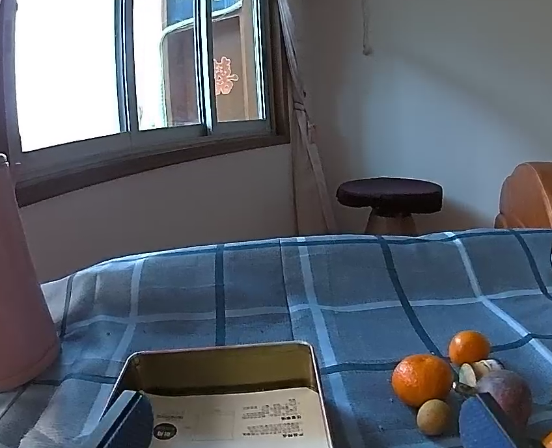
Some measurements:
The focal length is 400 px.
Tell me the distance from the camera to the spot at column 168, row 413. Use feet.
0.9 ft
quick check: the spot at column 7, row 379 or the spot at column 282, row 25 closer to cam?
the spot at column 7, row 379
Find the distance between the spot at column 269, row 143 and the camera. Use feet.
7.7 ft
